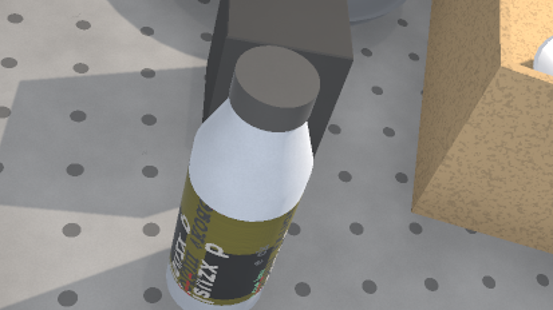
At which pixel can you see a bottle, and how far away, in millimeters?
(244,185), 269 millimeters

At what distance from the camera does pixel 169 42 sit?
0.46 metres

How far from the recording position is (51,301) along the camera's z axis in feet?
1.11

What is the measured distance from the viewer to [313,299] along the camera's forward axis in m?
0.36

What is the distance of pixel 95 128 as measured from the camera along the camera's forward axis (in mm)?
402

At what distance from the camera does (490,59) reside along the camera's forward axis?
33.9 cm

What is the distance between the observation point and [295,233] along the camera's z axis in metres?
0.39

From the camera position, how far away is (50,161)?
1.259 ft
